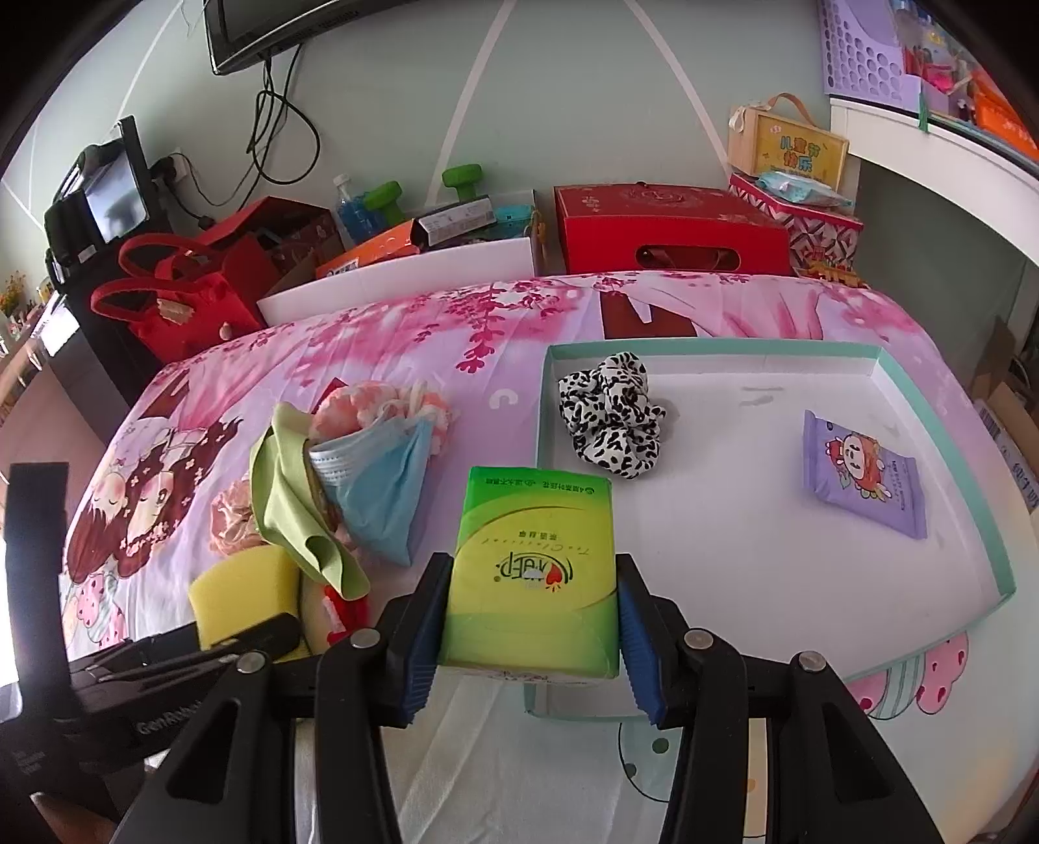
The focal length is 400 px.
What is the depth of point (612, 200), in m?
0.485
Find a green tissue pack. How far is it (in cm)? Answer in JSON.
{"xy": [532, 596], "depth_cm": 9.9}
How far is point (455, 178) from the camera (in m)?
0.548
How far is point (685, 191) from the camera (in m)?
0.529
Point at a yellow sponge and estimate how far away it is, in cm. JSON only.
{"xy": [254, 584], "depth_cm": 16.7}
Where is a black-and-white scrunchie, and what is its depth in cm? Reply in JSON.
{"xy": [611, 417], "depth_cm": 20.8}
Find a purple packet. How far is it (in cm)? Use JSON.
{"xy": [849, 470], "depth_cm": 17.0}
